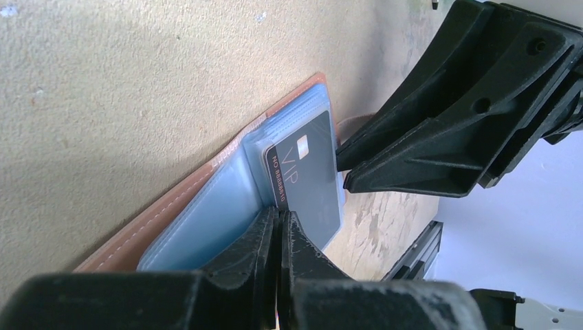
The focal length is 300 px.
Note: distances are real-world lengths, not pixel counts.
The direct distance between the spot at (132, 97) and the spot at (488, 201) works out to 71.9 cm.
Between the spot at (414, 105) and the spot at (236, 58), the one closer to the camera is the spot at (236, 58).
Of the spot at (503, 253) and the spot at (133, 192), the one sitting further away is the spot at (503, 253).
A straight line from the spot at (236, 58) to the spot at (503, 253) would be 72.2 cm long.
